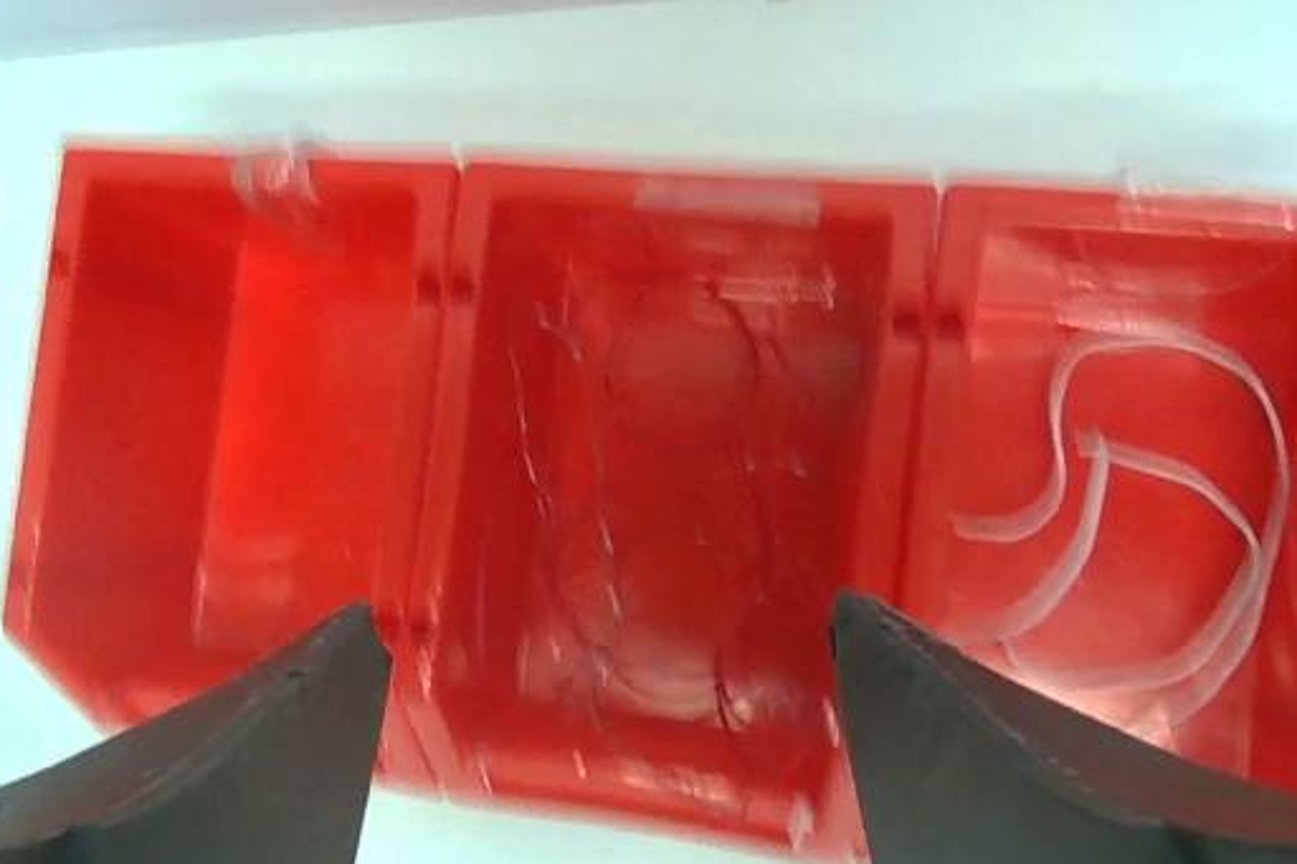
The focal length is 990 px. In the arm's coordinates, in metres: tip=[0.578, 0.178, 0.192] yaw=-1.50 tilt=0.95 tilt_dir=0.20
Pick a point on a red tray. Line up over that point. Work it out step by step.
Red tray: at (1202, 368)
Where the gripper would land: (711, 582)
Gap right in the image ≈ 0.145 m
Gap up in the image ≈ 0.062 m
Image right, in the arm's axes = (cos(yaw), sin(yaw)) = (cos(-1.50), sin(-1.50)) = (0.071, -0.997)
Image up, in the arm's axes = (-sin(yaw), cos(yaw)) = (0.997, 0.071)
Move = gap right × image right + gap up × image up = 0.145 × (0.071, -0.997) + 0.062 × (0.997, 0.071) = (0.072, -0.140) m
Target = tip + move = (0.578, 0.178) + (0.072, -0.140) = (0.650, 0.038) m
Length of the move = √(0.072² + (-0.140)²) = 0.157 m
Lined up before moving (within 0.02 m)? 0.157 ≥ 0.02, so no
